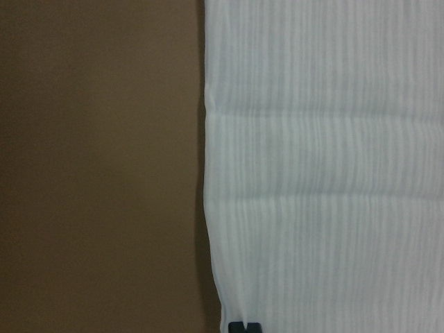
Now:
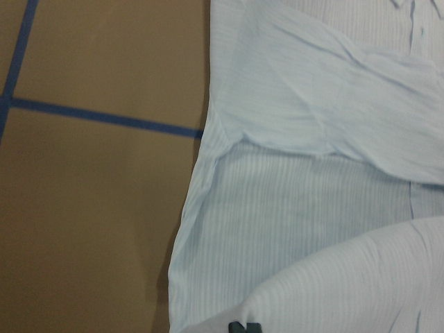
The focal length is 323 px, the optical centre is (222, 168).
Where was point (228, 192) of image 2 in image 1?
out of view
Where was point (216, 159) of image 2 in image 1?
out of view
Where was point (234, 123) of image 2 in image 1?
out of view
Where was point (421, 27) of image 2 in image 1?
out of view
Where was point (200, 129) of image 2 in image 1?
out of view
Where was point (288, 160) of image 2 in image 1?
out of view
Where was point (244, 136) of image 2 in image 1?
out of view
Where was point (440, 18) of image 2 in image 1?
out of view
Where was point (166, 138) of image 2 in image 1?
out of view
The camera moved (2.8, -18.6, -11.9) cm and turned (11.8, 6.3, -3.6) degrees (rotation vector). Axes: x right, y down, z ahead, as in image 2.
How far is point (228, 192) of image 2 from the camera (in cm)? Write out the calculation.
In image 1: out of view, so can't triangulate
Depth by eye ~ 32.8 cm
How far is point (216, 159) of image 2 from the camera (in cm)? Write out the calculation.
In image 1: out of view, so can't triangulate
Depth by eye ~ 32.5 cm
